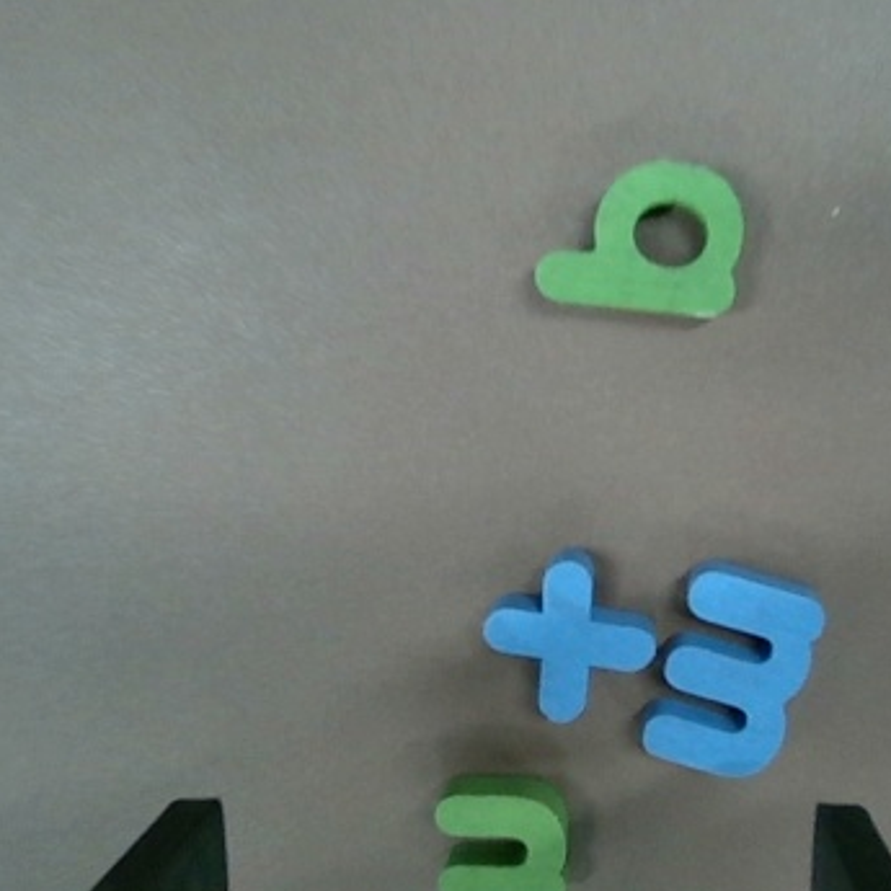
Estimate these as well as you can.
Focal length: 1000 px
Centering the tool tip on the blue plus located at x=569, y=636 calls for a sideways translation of 0.8 centimetres to the right.
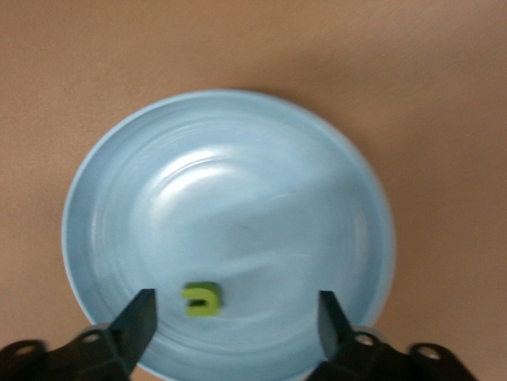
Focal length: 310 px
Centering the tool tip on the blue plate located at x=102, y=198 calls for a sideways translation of 8.7 centimetres to the left.
